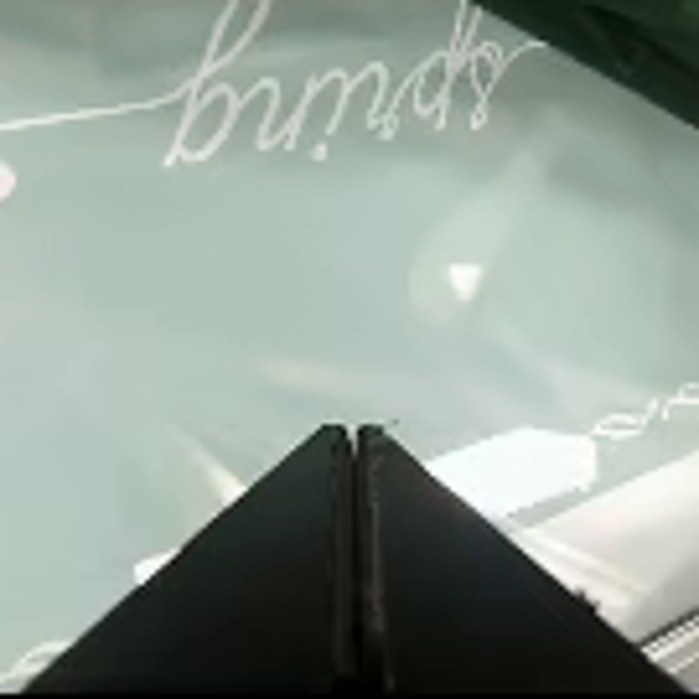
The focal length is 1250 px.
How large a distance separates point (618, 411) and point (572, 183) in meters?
0.072

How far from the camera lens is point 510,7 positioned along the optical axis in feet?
0.997

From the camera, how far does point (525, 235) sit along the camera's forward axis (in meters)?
0.328

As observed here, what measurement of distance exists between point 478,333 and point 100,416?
0.107m

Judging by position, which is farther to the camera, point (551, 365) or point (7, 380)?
point (551, 365)

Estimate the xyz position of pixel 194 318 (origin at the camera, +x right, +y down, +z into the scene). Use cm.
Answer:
(-3.4, -0.7, 27.3)

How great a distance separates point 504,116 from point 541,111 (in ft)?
0.042

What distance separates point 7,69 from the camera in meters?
0.237

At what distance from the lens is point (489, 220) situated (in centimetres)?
31.9

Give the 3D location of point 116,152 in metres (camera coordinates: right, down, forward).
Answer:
(-0.048, -0.040, 0.254)

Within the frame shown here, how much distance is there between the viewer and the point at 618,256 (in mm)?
351

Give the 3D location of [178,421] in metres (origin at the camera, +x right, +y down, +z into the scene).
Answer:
(-0.038, 0.016, 0.276)

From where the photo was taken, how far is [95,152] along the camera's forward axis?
0.251 meters

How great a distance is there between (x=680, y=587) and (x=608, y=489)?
0.179 ft

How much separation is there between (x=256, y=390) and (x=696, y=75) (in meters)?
0.152

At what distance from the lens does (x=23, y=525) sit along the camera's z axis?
25.9 cm

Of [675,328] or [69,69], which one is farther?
[675,328]

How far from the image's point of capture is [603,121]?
0.337 m

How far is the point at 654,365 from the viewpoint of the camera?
370 mm

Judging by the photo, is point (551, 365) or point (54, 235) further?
point (551, 365)

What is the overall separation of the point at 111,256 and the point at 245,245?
33 millimetres
